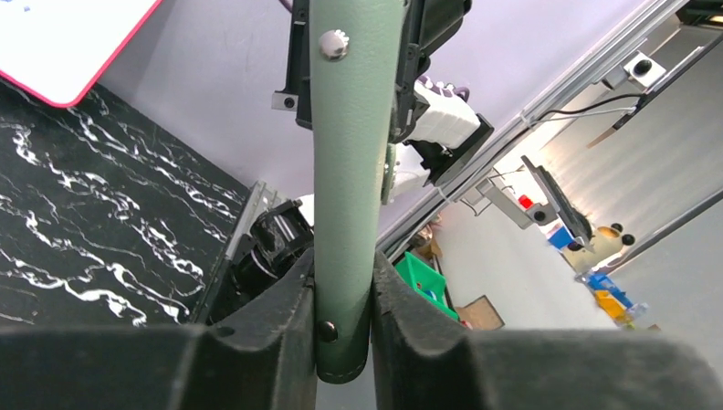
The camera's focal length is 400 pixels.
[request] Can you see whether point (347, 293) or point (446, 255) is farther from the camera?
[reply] point (446, 255)
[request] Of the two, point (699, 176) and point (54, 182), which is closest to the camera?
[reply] point (54, 182)
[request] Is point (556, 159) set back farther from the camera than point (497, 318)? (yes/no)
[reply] Yes.
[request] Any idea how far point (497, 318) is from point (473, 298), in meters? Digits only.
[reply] 0.30
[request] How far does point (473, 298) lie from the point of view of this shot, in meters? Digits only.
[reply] 2.99
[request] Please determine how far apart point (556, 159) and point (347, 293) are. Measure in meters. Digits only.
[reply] 3.73
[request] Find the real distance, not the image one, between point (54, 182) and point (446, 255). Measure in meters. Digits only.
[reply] 3.23
